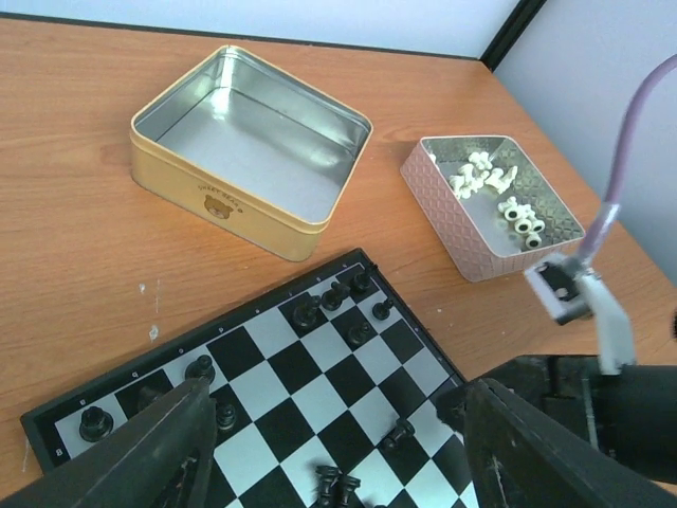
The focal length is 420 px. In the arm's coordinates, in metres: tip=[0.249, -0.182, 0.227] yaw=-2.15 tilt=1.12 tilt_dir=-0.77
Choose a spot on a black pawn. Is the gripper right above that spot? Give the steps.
Black pawn: at (382, 309)
Where the gripper would land: (216, 507)
Gap right in the picture ≈ 0.112 m
Gap up in the picture ≈ 0.150 m
Picture right, in the arm's axes = (cos(yaw), sin(yaw)) = (cos(-2.15), sin(-2.15)) = (-0.547, -0.837)
Picture up, in the arm's axes = (-sin(yaw), cos(yaw)) = (0.837, -0.547)
Move = gap right · picture right + gap up · picture up = 0.112 · (-0.547, -0.837) + 0.150 · (0.837, -0.547) = (0.064, -0.176) m
New position = tip + move = (0.249, -0.182) + (0.064, -0.176) = (0.313, -0.358) m
Length of the move = √(0.064² + (-0.176)²) = 0.187 m
Lined up (within 0.02 m)? 0.187 ≥ 0.02, so no
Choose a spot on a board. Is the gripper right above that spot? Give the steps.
Board: at (315, 399)
Where the gripper would land: (216, 507)
Gap right in the picture ≈ 0.057 m
Gap up in the picture ≈ 0.068 m
Picture right, in the arm's axes = (cos(yaw), sin(yaw)) = (cos(-2.15), sin(-2.15)) = (-0.547, -0.837)
Picture up, in the arm's axes = (-sin(yaw), cos(yaw)) = (0.837, -0.547)
Move = gap right · picture right + gap up · picture up = 0.057 · (-0.547, -0.837) + 0.068 · (0.837, -0.547) = (0.026, -0.085) m
New position = tip + move = (0.249, -0.182) + (0.026, -0.085) = (0.275, -0.267) m
Length of the move = √(0.026² + (-0.085)²) = 0.089 m
Lined up (within 0.02 m)? 0.089 ≥ 0.02, so no
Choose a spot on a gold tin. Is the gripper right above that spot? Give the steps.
Gold tin: at (240, 143)
Where the gripper would land: (216, 507)
Gap right in the picture ≈ -0.034 m (measured parallel to the ground, though from here the point appears right of the landing spot)
Gap up in the picture ≈ 0.329 m
Picture right, in the arm's axes = (cos(yaw), sin(yaw)) = (cos(-2.15), sin(-2.15)) = (-0.547, -0.837)
Picture up, in the arm's axes = (-sin(yaw), cos(yaw)) = (0.837, -0.547)
Move = gap right · picture right + gap up · picture up = -0.034 · (-0.547, -0.837) + 0.329 · (0.837, -0.547) = (0.294, -0.152) m
New position = tip + move = (0.249, -0.182) + (0.294, -0.152) = (0.543, -0.334) m
Length of the move = √(0.294² + (-0.152)²) = 0.331 m
Lined up (within 0.02 m)? 0.331 ≥ 0.02, so no
